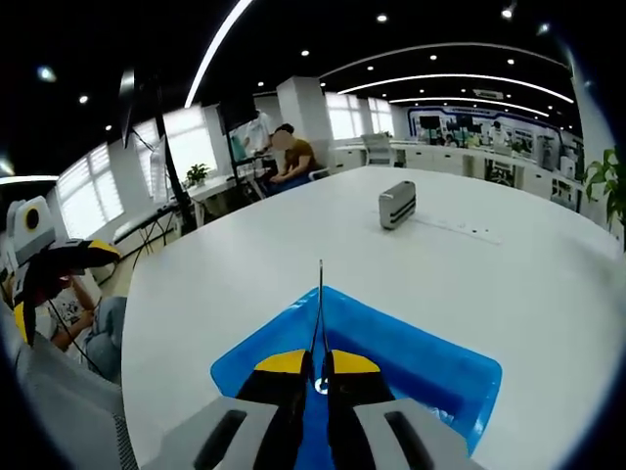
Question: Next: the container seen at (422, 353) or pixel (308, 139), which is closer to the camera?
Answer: The container seen at (422, 353).

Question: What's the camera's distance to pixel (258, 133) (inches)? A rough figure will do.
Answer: 81 in.

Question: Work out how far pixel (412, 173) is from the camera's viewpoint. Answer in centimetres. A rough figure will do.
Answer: 77 cm.

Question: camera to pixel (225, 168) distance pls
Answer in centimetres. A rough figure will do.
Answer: 386 cm.

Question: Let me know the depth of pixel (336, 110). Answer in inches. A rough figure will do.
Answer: 180 in.

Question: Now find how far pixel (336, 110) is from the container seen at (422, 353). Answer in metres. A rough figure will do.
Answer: 5.87 m.

